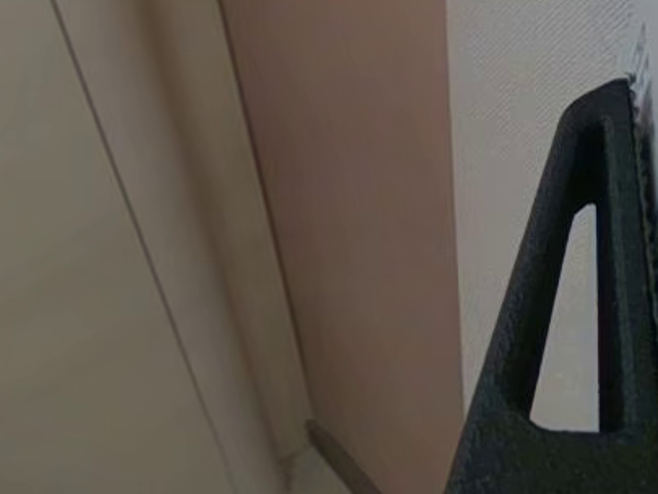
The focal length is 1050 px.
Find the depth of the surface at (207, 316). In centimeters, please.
Roughly 84.6 cm.
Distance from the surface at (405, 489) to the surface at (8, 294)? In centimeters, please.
I get 40.9 cm.
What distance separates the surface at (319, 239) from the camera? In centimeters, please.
Somewhere near 80.1 cm.
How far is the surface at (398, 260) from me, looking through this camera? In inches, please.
About 27.4 in.
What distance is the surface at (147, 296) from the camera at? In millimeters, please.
795 mm.
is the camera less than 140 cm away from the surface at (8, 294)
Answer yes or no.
Yes
